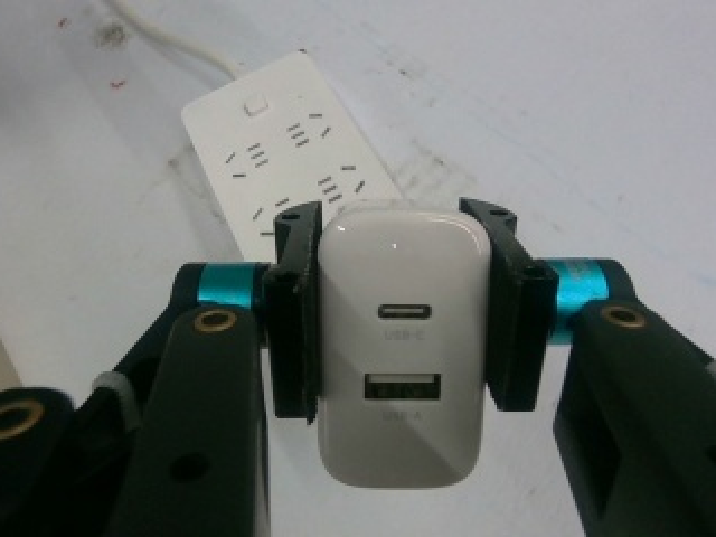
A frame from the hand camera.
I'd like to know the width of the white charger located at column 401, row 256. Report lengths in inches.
1.3 in
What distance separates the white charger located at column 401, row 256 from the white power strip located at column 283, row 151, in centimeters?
18.9 cm
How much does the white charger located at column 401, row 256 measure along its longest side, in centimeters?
5.9 cm
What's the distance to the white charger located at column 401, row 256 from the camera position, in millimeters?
96 mm
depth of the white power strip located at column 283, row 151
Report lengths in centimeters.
26.8 cm
